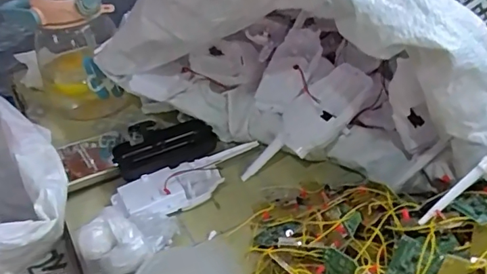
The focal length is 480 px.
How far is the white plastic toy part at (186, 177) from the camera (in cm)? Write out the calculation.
Edges: (117, 188), (258, 145)
Physical size ≈ 15.3 cm
Apparent size = √((258 - 117)² + (188 - 145)²) = 147 px
Distance from the camera = focal length × physical size / apparent size = 480 × 15.3 / 147 = 50.0 cm
